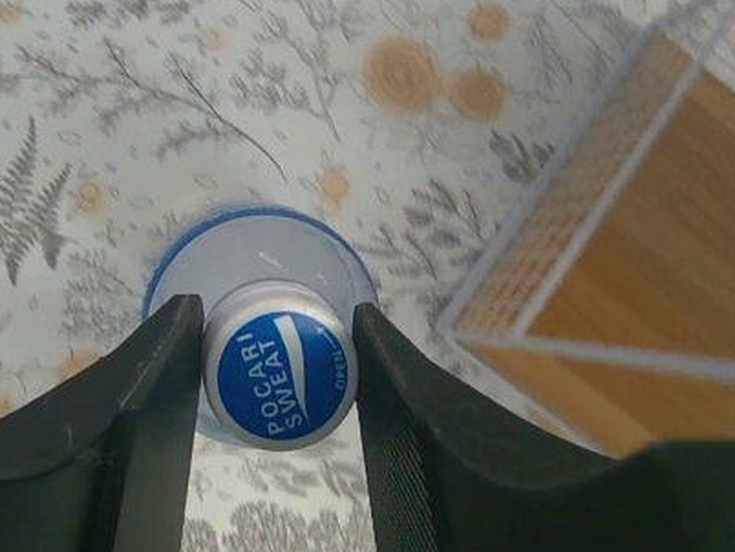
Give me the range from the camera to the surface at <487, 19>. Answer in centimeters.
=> I'd say 36.9 cm.
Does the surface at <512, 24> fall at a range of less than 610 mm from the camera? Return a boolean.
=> true
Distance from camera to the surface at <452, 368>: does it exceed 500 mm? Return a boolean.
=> false
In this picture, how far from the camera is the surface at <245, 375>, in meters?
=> Roughly 0.133 m.
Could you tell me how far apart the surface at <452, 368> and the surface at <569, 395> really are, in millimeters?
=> Estimated: 56 mm.
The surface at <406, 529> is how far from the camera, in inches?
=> 3.2 in.
